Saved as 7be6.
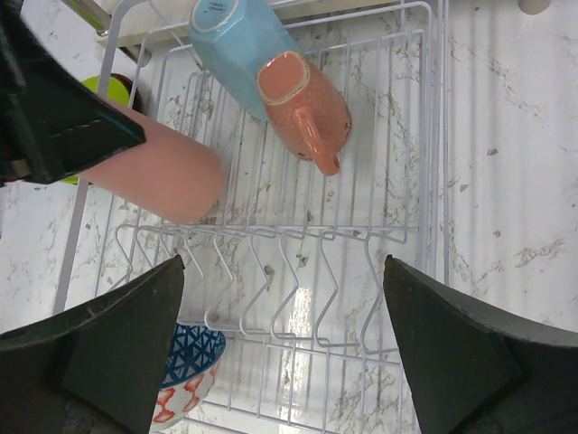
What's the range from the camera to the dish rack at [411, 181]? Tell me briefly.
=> Close to 12.9 in.
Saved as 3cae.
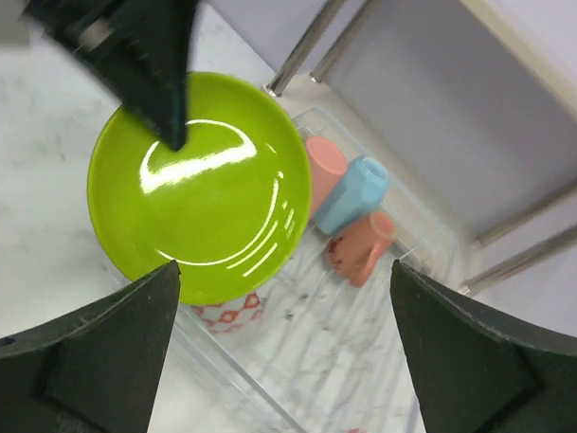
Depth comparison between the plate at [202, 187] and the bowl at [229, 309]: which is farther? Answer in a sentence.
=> The bowl is farther.
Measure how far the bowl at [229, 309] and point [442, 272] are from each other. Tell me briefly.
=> Roughly 16.4 in in a straight line.
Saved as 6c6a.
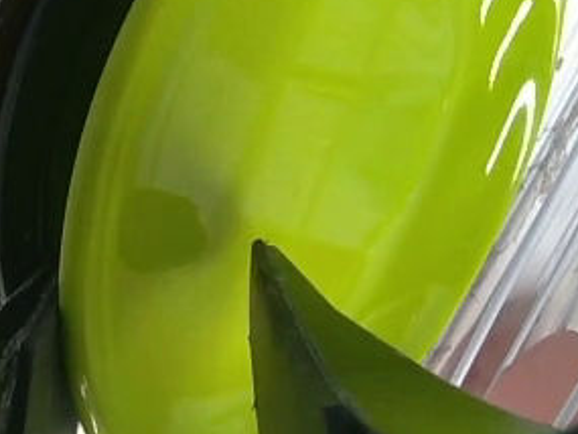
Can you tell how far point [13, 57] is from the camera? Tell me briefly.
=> Looks like 4.9 in.
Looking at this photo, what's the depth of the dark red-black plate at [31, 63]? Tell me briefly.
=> Somewhere near 4.8 in.
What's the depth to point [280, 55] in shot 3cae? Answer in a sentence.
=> I'd say 31.4 in.
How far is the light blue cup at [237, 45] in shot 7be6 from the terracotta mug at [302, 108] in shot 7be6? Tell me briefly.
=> approx 3.0 in
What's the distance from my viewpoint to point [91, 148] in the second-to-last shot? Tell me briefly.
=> Maybe 17.7 in.
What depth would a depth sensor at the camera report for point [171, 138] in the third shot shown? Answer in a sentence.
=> It's 5.6 in away.
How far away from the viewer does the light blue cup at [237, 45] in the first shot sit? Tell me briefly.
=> Looks like 11.0 in.
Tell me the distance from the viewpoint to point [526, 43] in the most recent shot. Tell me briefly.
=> Close to 7.9 in.
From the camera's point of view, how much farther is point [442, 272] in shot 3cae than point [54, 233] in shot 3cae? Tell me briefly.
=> Just about 8.8 in.
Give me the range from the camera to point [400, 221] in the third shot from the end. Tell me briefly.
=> Estimated at 12.7 in.
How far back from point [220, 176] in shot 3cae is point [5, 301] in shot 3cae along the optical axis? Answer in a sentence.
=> Point [5, 301] in shot 3cae is farther by 2.0 in.
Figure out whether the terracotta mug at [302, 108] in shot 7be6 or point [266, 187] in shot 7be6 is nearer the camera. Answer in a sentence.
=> Pretty sure it's the terracotta mug at [302, 108] in shot 7be6.
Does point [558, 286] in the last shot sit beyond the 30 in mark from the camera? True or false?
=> false
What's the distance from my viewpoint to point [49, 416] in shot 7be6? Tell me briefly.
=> Approximately 2.7 in.
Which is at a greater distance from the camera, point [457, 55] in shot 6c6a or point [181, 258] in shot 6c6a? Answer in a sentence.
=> Point [457, 55] in shot 6c6a is deeper.
